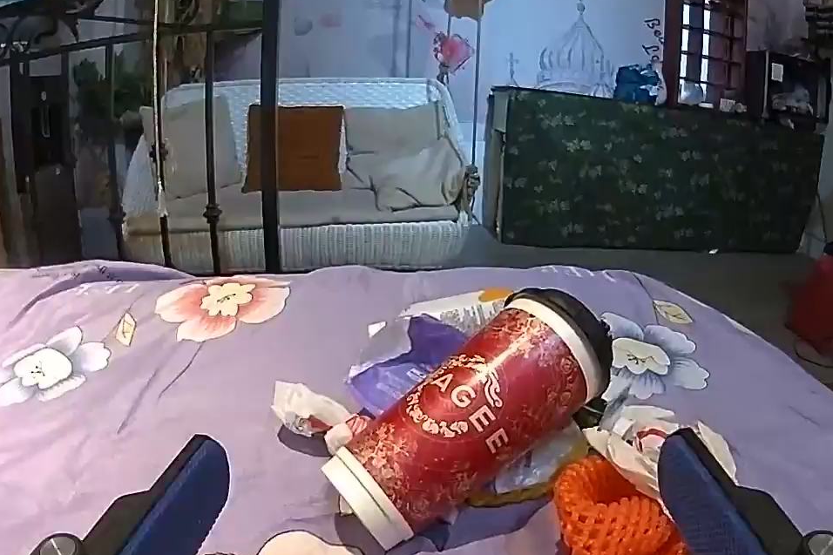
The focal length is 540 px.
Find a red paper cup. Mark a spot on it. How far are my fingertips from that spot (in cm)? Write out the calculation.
Where the fingertips would meet: pixel (446, 426), depth: about 13.1 cm
Red paper cup: pixel (523, 375), depth: about 29.5 cm
Forward = object depth - fingertip depth = 29.5 - 13.1 = 16.4 cm
Right of the fingertips: about 4.3 cm
Down from the fingertips: about 1.5 cm
Total distance = sqrt(forward^2 + right^2 + down^2) = sqrt(16.4^2 + 4.3^2 + 1.5^2) = 17.0 cm
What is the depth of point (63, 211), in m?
1.424
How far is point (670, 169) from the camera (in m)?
2.482
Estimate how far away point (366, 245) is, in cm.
157.0
